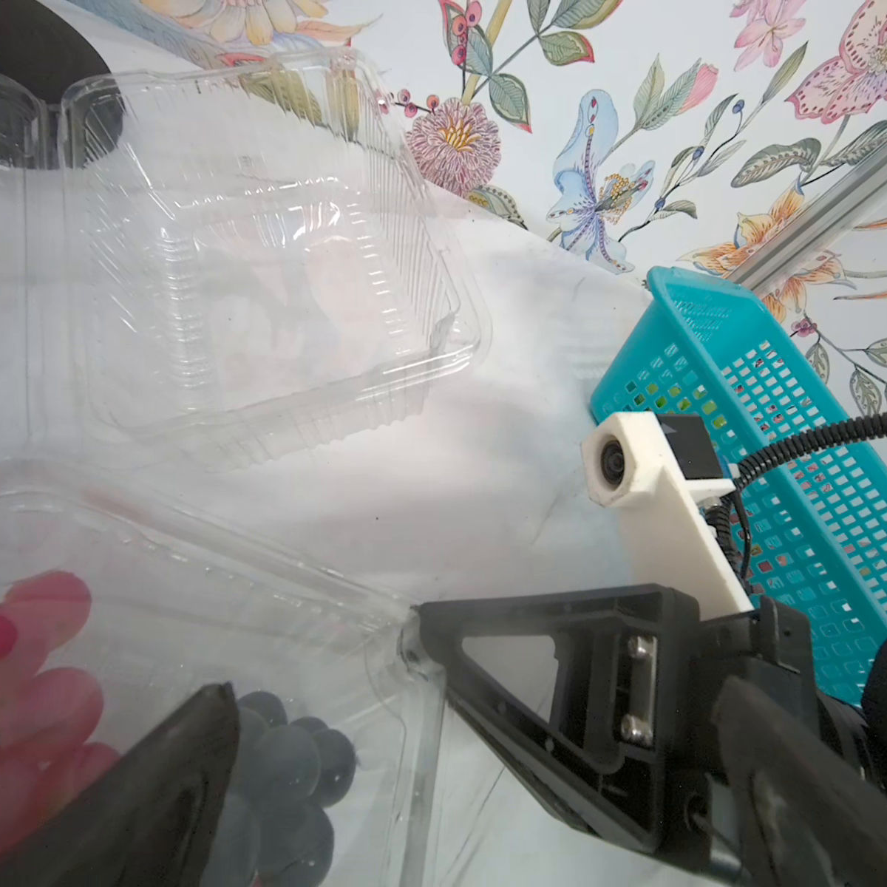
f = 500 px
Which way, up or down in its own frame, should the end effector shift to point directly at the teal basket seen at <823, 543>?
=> down
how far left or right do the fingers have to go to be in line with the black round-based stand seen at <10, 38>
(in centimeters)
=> left by 20.9 cm
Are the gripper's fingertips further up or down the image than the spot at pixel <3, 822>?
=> up
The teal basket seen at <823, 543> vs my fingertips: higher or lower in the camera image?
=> higher
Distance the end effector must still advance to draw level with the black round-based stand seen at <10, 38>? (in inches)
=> 8.2 in
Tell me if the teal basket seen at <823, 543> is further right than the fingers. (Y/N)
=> Y
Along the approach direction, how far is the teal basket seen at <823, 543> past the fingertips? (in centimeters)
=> 15.2 cm
